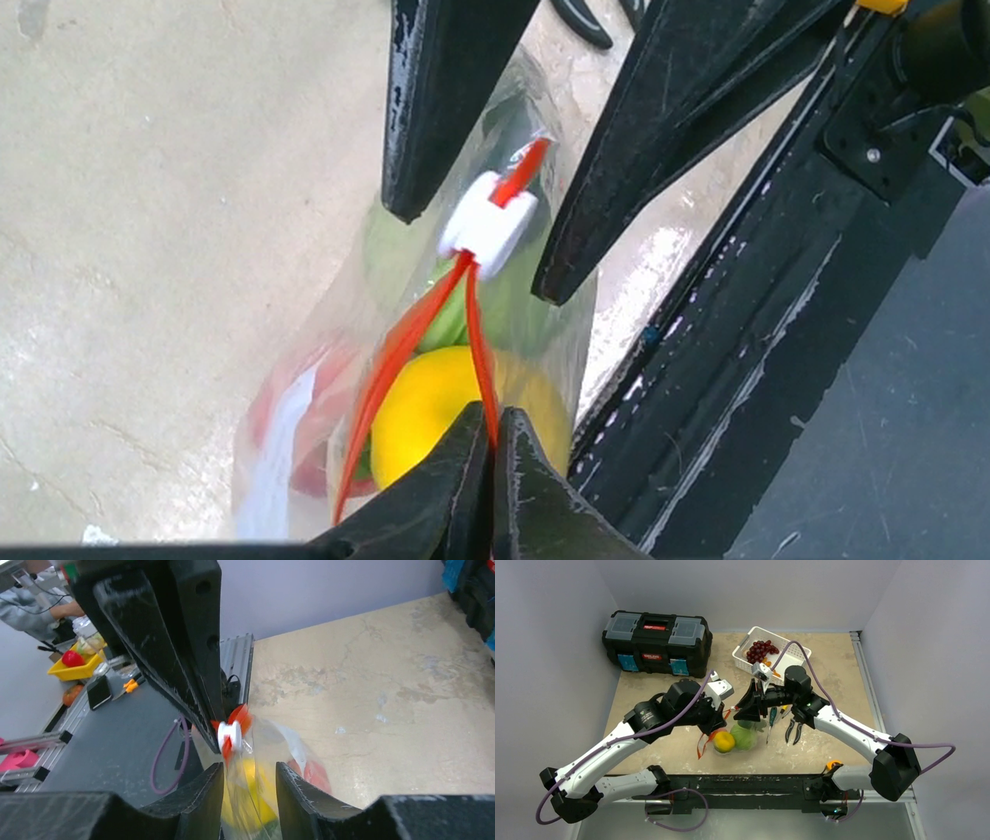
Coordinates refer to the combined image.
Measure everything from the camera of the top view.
Prompt: What's the depth of pixel [862, 447] in this frame? Reply in plain English.
Response: The depth is 42.2cm.

Prompt: Next: pixel [782, 74] or pixel [815, 180], which is closer to the camera? Reply in plain English.
Response: The closer one is pixel [782, 74].

Prompt: How far away does pixel [166, 5] sit from the point where this was shot? Reply in plain English.
Response: 38.0cm or so.

Prompt: please estimate depth for pixel [956, 383]
Reply in plain English.
Response: Looks like 43.7cm.

Prompt: From the viewpoint of this shot, is pixel [192, 323] under 80cm away? Write 1 for yes and 0 for no.
Response: 1

Prompt: Camera distance of pixel [241, 95]? Reply in plain English.
Response: Roughly 38.2cm from the viewpoint.

